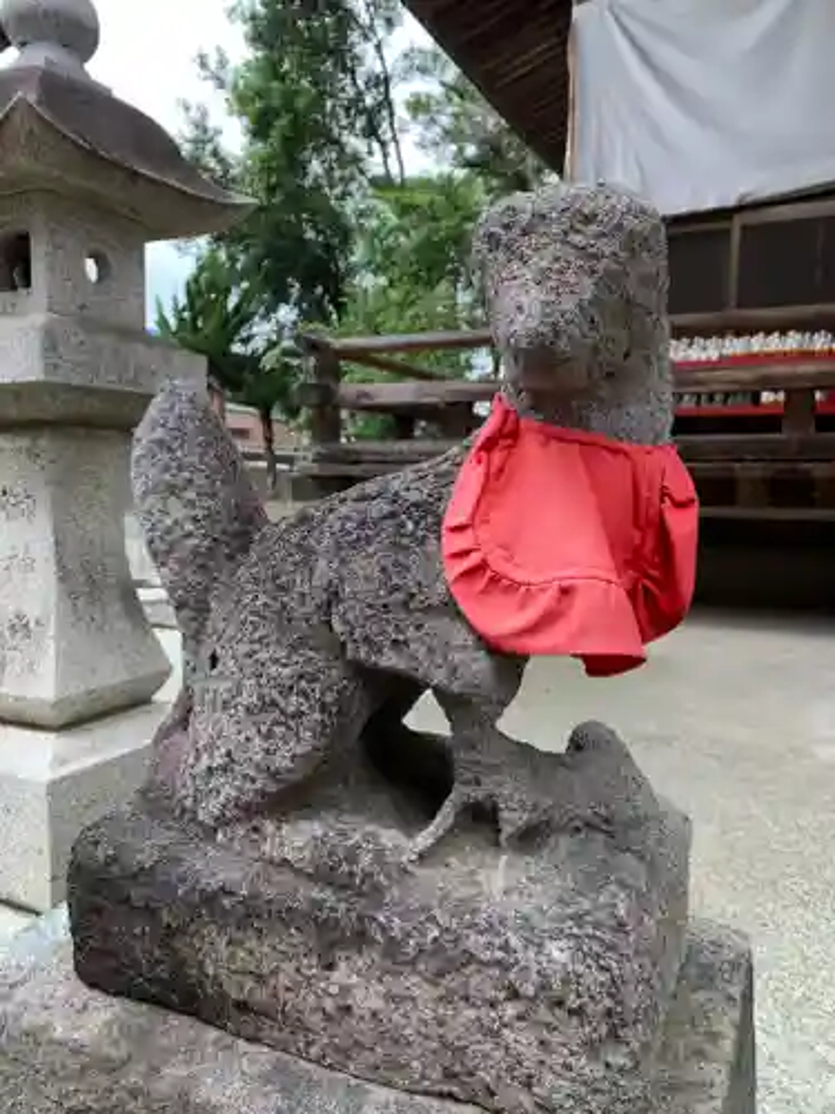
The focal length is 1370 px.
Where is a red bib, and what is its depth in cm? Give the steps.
Pixel: (571, 542)
Endpoints: (459, 473), (686, 611)
Size in pixels = √((686 − 459)² + (611 − 473)²) = 266 px
Physical size ≈ 22.0 cm
Depth = focal length × physical size / size in pixels = 1370 × 22.0 / 266 = 113.3 cm
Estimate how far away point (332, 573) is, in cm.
122.1
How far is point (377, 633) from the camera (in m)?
1.186
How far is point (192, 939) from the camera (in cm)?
125.2
